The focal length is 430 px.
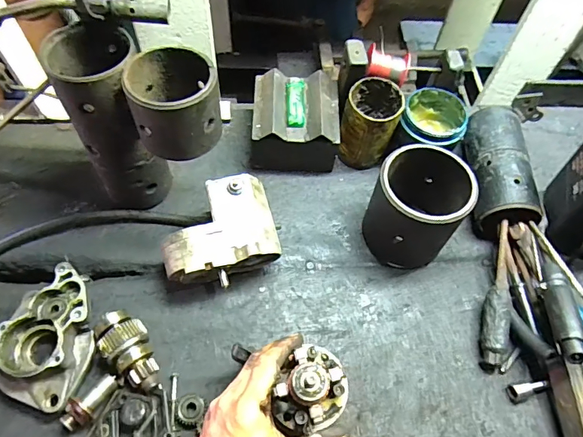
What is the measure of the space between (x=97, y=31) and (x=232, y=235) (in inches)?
10.49

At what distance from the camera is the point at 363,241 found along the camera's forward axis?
1.953ft

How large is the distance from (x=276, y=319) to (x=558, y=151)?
21.60 inches

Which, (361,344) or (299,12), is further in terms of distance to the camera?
(299,12)

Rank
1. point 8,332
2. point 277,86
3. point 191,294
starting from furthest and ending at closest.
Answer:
point 277,86, point 191,294, point 8,332

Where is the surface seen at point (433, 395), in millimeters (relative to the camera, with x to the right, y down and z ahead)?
(165, 206, 499)

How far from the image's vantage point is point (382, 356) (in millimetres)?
519

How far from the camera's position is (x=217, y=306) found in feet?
1.772

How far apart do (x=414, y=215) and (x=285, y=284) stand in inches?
7.36

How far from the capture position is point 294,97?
600mm

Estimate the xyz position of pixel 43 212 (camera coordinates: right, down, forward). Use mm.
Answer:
(-355, -9, 615)

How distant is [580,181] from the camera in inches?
21.26

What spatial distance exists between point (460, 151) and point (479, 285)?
21.1 centimetres

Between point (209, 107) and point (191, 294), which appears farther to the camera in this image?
point (191, 294)

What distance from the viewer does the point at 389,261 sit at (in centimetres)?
56.5

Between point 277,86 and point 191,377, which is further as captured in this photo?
point 277,86

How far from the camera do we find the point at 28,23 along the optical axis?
852 millimetres

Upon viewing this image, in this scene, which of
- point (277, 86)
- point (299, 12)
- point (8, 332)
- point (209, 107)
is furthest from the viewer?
point (299, 12)

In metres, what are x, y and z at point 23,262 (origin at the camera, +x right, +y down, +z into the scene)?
(-0.348, 0.057, 0.559)

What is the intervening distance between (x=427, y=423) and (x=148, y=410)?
1.017 feet

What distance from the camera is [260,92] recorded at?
614 mm

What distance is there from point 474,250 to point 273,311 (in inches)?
11.50

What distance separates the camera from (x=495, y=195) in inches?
22.09
